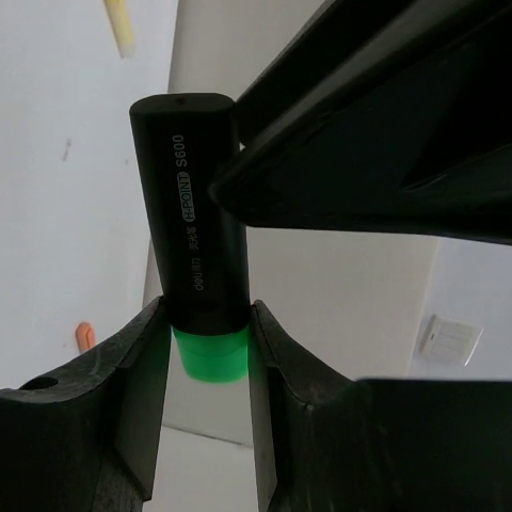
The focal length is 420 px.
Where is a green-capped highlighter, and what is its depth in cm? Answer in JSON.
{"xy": [184, 132], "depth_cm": 9.4}
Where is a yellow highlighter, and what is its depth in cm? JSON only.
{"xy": [124, 42], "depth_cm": 52.8}
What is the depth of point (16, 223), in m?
0.407
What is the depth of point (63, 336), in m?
0.556
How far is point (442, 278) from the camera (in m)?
0.765
